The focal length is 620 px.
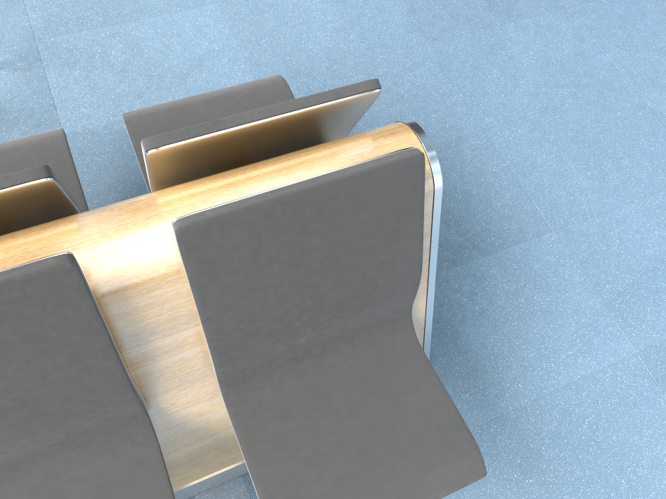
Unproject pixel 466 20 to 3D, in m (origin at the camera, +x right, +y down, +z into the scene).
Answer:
(0.59, -1.01, 2.72)

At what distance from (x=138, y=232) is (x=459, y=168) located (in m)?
1.44

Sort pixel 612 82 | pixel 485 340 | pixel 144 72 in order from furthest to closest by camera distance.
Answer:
pixel 612 82
pixel 144 72
pixel 485 340

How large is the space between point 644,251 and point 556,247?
325 millimetres

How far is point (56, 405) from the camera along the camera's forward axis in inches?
46.4

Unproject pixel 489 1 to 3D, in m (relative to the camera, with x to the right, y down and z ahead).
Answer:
(0.70, -1.12, 2.80)

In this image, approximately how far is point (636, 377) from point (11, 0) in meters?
2.73

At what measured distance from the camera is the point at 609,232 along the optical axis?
2.23 meters

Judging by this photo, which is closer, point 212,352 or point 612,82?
point 212,352

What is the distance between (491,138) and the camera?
2.40 m

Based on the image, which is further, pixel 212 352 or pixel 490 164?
pixel 490 164

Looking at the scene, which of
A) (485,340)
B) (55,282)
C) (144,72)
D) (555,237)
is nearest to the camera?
(55,282)

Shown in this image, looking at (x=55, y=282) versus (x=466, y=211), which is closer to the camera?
(x=55, y=282)

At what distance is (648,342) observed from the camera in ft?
6.66

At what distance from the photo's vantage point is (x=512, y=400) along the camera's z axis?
6.21ft

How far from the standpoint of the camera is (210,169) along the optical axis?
141 centimetres

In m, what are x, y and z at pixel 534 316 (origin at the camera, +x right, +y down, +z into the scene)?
(0.66, 0.22, 2.04)

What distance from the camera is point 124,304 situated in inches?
47.0

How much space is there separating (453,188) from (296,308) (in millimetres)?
1154

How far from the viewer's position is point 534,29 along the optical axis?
8.96 feet

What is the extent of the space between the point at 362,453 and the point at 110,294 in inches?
25.3

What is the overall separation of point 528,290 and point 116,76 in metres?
1.71

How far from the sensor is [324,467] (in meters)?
1.36
